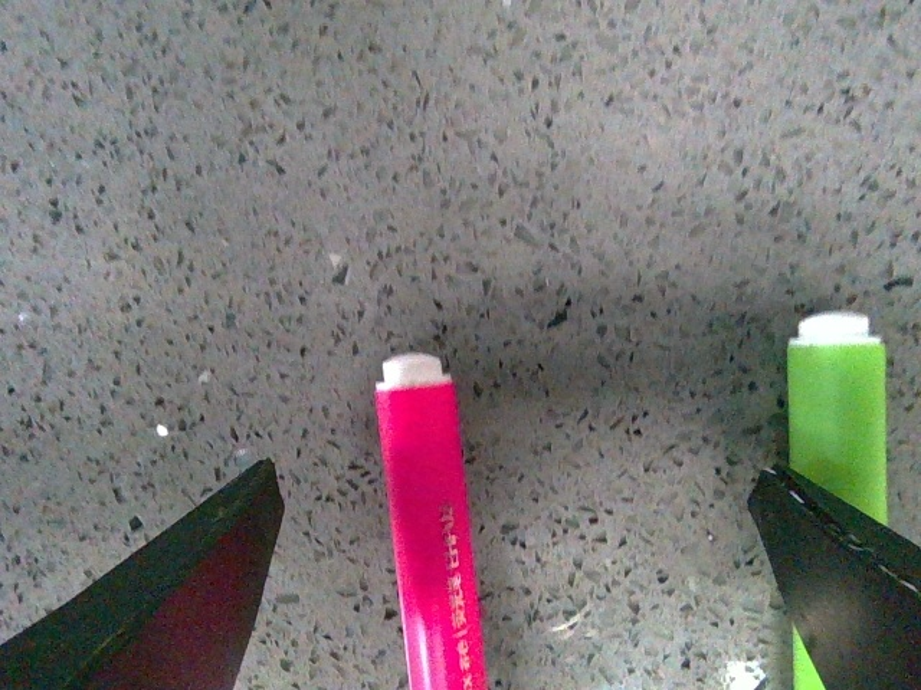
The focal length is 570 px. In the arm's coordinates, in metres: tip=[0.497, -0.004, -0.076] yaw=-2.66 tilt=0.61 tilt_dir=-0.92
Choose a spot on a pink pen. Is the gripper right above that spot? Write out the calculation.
Pink pen: pixel (418, 401)
Spot straight below the gripper: (508, 466)
Error right in the picture ≈ -0.017 m
Error up in the picture ≈ 0.013 m
Picture right, in the arm's axes = (cos(yaw), sin(yaw)) = (cos(-2.66), sin(-2.66)) = (-0.886, -0.463)
Picture up, in the arm's axes = (-sin(yaw), cos(yaw)) = (0.463, -0.886)
Move = error right × picture right + error up × picture up = -0.017 × (-0.886, -0.463) + 0.013 × (0.463, -0.886) = (0.021, -0.004) m
New position = tip + move = (0.497, -0.004) + (0.021, -0.004) = (0.518, -0.008) m
Distance to move = √(0.021² + (-0.004)²) = 0.021 m
Lined up (within 0.02 m)? 0.021 ≥ 0.02, so no
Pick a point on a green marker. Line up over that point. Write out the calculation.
Green marker: pixel (836, 362)
Spot straight below the gripper: (508, 466)
Error right in the picture ≈ 0.059 m
Error up in the picture ≈ 0.022 m
Picture right, in the arm's axes = (cos(yaw), sin(yaw)) = (cos(-2.66), sin(-2.66)) = (-0.886, -0.463)
Picture up, in the arm's axes = (-sin(yaw), cos(yaw)) = (0.463, -0.886)
Move = error right × picture right + error up × picture up = 0.059 × (-0.886, -0.463) + 0.022 × (0.463, -0.886) = (-0.042, -0.047) m
New position = tip + move = (0.497, -0.004) + (-0.042, -0.047) = (0.455, -0.051) m
Distance to move = √((-0.042)² + (-0.047)²) = 0.063 m
Lined up already (within 0.02 m)? 0.063 ≥ 0.02, so no
